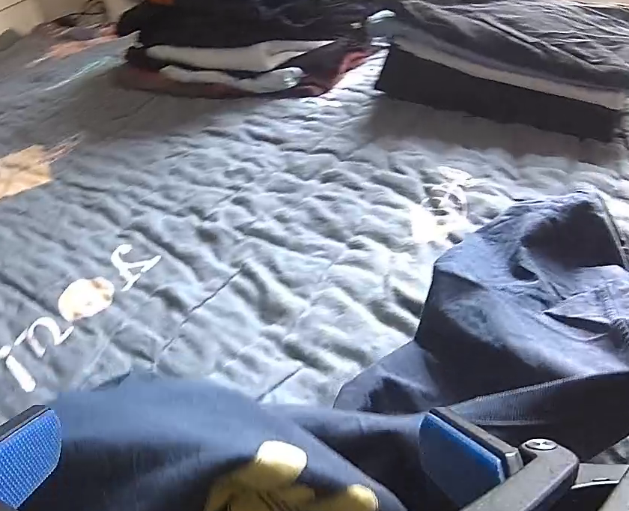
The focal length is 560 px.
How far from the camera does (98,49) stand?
4.281 ft

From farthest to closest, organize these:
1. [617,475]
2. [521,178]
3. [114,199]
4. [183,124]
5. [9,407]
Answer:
[183,124], [114,199], [521,178], [9,407], [617,475]

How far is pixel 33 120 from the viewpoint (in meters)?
0.959

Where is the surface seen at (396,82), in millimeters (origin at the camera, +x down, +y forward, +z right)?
(-244, 763, 121)

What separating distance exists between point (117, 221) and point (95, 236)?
1.28 inches

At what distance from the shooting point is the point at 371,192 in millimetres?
597

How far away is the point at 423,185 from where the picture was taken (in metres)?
0.595

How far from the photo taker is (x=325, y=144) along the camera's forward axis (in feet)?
2.256

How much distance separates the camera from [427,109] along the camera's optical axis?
0.737 m

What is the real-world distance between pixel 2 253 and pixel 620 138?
2.561 feet

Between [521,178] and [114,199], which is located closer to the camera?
[521,178]

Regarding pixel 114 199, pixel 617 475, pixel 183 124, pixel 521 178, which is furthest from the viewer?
pixel 183 124

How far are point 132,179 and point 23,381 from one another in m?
0.337

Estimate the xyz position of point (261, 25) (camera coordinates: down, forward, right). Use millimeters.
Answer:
(-345, 787, -71)

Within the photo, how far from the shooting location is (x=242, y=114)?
31.45 inches

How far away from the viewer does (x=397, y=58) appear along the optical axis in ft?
2.427

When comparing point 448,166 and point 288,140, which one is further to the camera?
point 288,140

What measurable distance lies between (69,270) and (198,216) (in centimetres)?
15.4

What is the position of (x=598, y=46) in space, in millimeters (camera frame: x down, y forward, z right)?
(-260, 601, 364)

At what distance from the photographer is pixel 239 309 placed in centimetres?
48.7

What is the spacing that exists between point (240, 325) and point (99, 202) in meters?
0.307

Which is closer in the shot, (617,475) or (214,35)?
(617,475)

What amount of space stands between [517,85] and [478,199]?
203 mm
